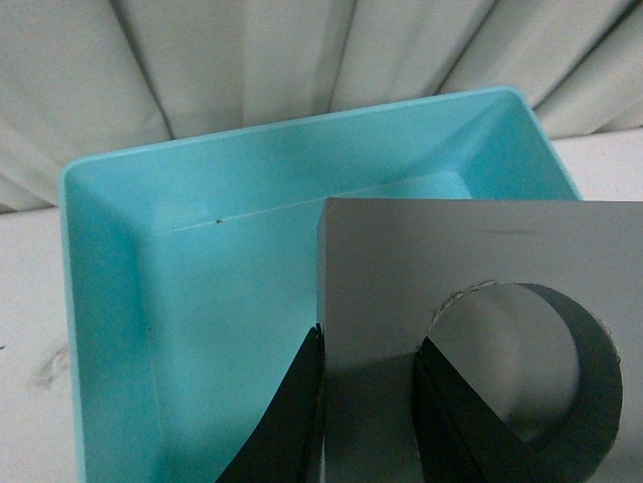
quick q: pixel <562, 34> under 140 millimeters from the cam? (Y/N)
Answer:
N.
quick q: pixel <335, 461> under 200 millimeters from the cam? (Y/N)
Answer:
Y.
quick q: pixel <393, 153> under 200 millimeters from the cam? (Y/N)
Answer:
N.
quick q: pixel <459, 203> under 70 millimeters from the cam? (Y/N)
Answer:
N.
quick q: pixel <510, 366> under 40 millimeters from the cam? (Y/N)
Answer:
N.
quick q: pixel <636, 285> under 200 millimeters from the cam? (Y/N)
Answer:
Y.
